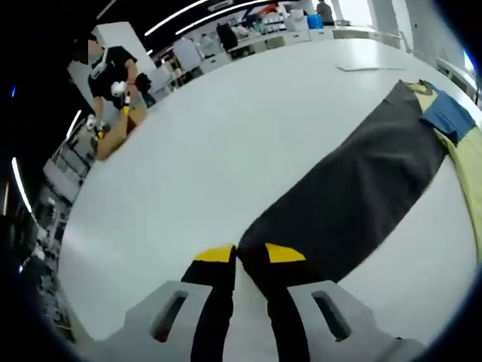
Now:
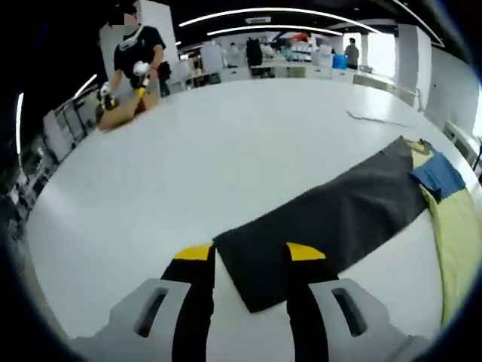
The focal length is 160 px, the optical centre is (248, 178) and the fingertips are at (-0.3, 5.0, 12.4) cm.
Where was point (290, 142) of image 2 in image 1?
[287, 114]
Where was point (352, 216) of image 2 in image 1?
[371, 179]
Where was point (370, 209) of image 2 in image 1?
[389, 167]
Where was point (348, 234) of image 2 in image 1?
[373, 202]
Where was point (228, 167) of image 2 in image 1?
[229, 158]
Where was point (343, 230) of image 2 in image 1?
[367, 199]
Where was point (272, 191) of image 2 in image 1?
[281, 171]
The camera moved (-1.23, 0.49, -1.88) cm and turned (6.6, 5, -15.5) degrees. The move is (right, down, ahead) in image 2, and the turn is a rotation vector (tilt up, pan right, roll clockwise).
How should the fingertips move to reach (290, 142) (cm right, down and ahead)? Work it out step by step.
Match in image 1: (287, 114)
Lens distortion: small
Without the rotation = (287, 114) rotated by (-6.6, -5, 15.5) degrees = (284, 145)
Shift in x = 284 - 290 = -6 px, too small to triangulate
Estimated depth ≈ 28.1 cm
Right of the camera ≈ 7.7 cm
Down from the camera ≈ -6.4 cm
From the fingertips = (right, down, depth) - fingertips = (7.7, -6.4, 28.1) - (-0.3, 5.0, 12.4) = (8.0, -11.4, 15.7) cm
Between the fingers? no
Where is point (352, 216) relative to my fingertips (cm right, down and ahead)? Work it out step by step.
Match in image 1: (371, 179)
Lens distortion: large, but it mostly cancels out here
Without the rotation = (371, 179) rotated by (-6.6, -5, 15.5) degrees = (345, 227)
Shift in y = 227 - 216 = 11 px
Pixels from centre = 227 - 178 = 49 px
Depth = (focal length * move down - pixels from centre * move ahead) / shift = (160 * 0.49 - 49 * (-1.88)) / 11 = (78.4 - (-92.12)) / 11 = 170.52 / 11 = 15.5 cm
Right of the camera ≈ 12.2 cm
Down from the camera ≈ 4.4 cm
From the fingertips = (right, down, depth) - fingertips = (12.2, 4.4, 15.5) - (-0.3, 5.0, 12.4) = (12.5, -0.6, 3.1) cm
Between the fingers? no
